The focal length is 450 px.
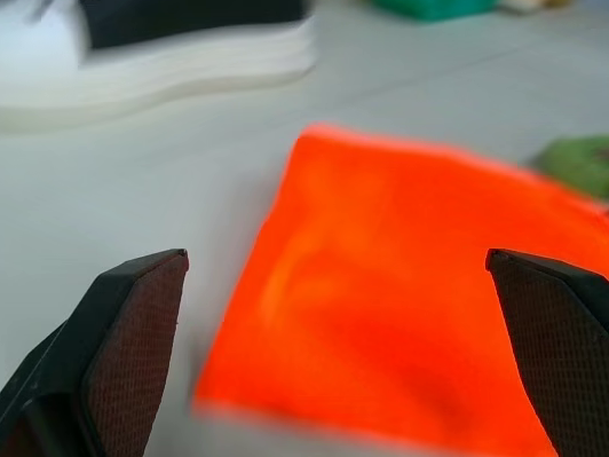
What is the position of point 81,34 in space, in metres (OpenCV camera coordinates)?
(-0.135, -0.118, 0.270)

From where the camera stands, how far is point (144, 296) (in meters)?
0.077

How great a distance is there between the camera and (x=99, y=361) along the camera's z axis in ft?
0.200

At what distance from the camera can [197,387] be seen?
0.128 m

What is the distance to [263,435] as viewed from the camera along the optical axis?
117 millimetres

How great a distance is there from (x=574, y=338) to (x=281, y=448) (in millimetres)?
76

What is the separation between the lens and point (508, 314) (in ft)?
0.309

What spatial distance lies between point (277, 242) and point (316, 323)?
0.118 feet

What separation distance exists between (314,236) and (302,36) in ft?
0.779

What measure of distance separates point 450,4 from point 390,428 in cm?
53.1

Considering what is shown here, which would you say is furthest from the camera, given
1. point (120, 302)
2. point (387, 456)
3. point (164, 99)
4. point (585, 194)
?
point (164, 99)

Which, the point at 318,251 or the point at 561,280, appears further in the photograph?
the point at 318,251

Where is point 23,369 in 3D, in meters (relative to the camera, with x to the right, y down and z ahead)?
(-0.039, 0.019, 0.061)

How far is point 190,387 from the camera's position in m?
0.130

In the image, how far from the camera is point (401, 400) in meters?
0.120

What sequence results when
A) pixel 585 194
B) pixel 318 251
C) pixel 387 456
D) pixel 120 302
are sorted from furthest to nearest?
pixel 585 194 → pixel 318 251 → pixel 387 456 → pixel 120 302

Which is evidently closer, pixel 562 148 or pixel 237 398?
pixel 237 398

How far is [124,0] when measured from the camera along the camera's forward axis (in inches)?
10.79

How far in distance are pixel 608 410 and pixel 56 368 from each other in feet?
0.252

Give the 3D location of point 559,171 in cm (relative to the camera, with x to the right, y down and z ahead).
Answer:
(13.8, -3.1, 24.6)

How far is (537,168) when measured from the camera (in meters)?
0.252

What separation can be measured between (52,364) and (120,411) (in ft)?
0.042
